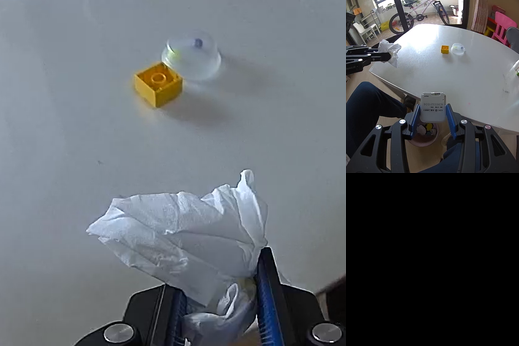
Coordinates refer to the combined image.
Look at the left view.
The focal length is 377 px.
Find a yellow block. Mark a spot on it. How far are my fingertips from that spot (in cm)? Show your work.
Where the fingertips would meet: at (221, 267), depth ≈ 13.1 cm
Yellow block: at (158, 85), depth ≈ 33.3 cm
Forward = object depth - fingertip depth = 33.3 - 13.1 = 20.2 cm
Right of the fingertips ≈ -5.8 cm
Down from the fingertips ≈ -11.1 cm
Straight-line distance = √(forward² + right² + down²) = √(20.2² + (-5.8)² + (-11.1)²) = 23.8 cm
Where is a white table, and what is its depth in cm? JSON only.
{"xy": [32, 133], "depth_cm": 31.1}
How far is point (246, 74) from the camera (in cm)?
38.2
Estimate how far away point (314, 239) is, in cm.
28.3
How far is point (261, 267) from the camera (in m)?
0.11
